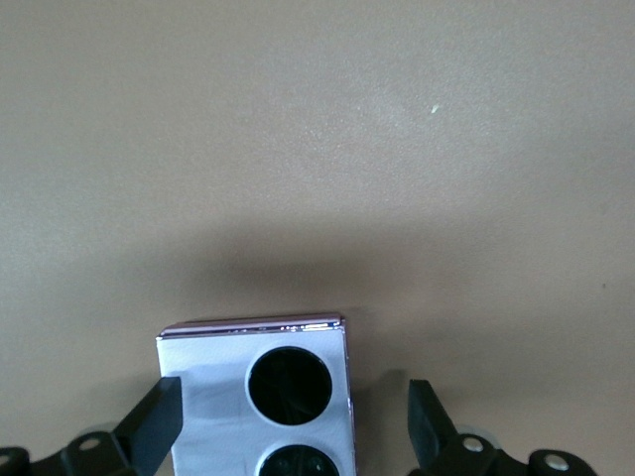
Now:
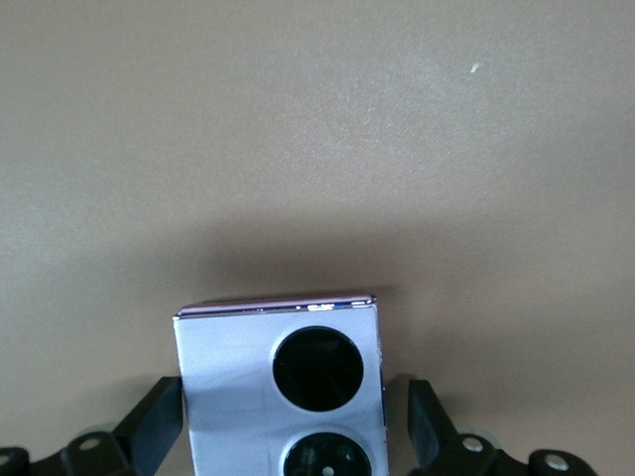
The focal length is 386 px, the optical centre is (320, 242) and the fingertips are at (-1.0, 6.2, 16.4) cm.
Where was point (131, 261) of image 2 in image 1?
[129, 266]
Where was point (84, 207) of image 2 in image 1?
[83, 213]
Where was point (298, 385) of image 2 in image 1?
[272, 401]
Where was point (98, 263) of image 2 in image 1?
[98, 268]
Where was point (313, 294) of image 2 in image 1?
[287, 315]
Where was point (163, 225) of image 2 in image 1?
[157, 233]
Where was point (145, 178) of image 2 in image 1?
[140, 185]
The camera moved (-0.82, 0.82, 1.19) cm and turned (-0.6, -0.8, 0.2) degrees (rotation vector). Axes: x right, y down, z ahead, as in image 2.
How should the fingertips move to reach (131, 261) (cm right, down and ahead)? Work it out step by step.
In image 1: (129, 266)
Lens distortion: small
With the camera's turn undone = (129, 266) rotated by (0.6, 0.8, -0.2) degrees = (136, 262)
Parallax in x = 136 - 131 = 5 px, too small to triangulate
Depth by eye ≈ 15.3 cm
Right of the camera = (x - centre x) × depth / focal length = (131 - 320) × 15.3 / 386 = -7.5 cm
Down from the camera = (y - centre y) × depth / focal length = (261 - 242) × 15.3 / 386 = 0.8 cm
From the fingertips = (right, down, depth) - fingertips = (-7.5, 0.8, 15.3) - (-1.0, 6.2, 16.4) = (-6.5, -5.4, -1.1) cm
Between the fingers? no
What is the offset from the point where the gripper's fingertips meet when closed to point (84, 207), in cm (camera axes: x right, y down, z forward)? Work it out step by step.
In image 1: (83, 213)
Lens distortion: small
With the camera's turn undone = (83, 213) rotated by (0.6, 0.8, -0.2) degrees = (90, 210)
Parallax in x = 90 - 84 = 6 px, too small to triangulate
Depth by eye ≈ 15.2 cm
Right of the camera = (x - centre x) × depth / focal length = (84 - 320) × 15.2 / 386 = -9.3 cm
Down from the camera = (y - centre y) × depth / focal length = (207 - 242) × 15.2 / 386 = -1.4 cm
From the fingertips = (right, down, depth) - fingertips = (-9.3, -1.4, 15.2) - (-1.0, 6.2, 16.4) = (-8.3, -7.6, -1.2) cm
Between the fingers? no
